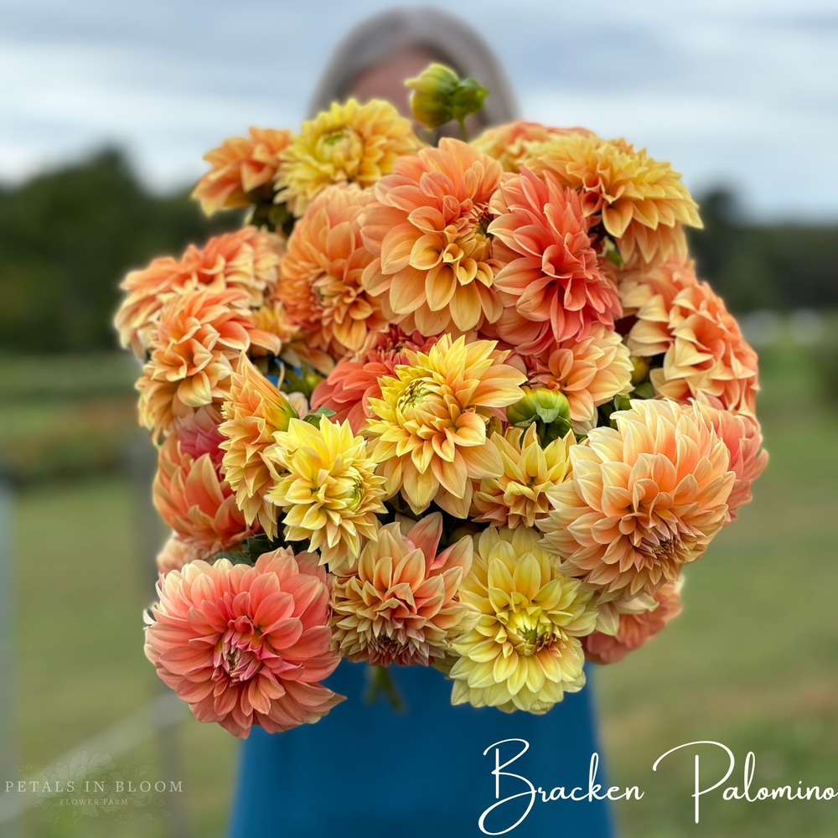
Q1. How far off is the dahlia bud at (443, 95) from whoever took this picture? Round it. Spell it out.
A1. eighty-five centimetres

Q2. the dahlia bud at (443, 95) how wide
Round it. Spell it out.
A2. three centimetres

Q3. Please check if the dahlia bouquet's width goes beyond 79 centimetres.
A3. nope

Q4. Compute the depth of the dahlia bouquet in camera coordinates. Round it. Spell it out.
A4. seventy centimetres

